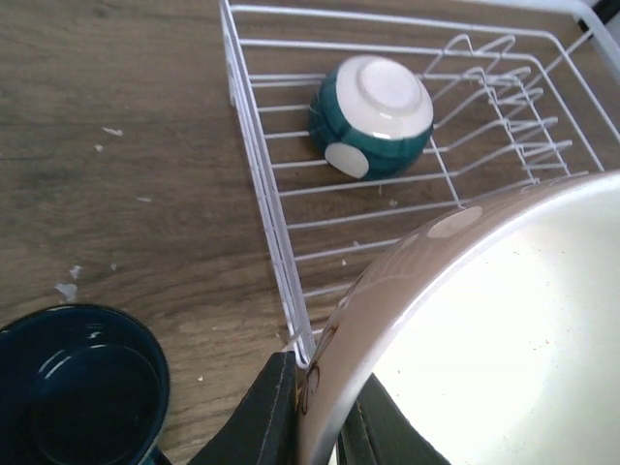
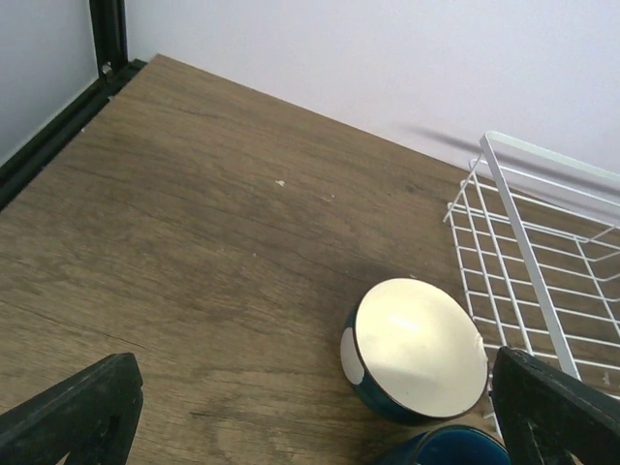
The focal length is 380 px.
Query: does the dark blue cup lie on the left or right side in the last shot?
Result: right
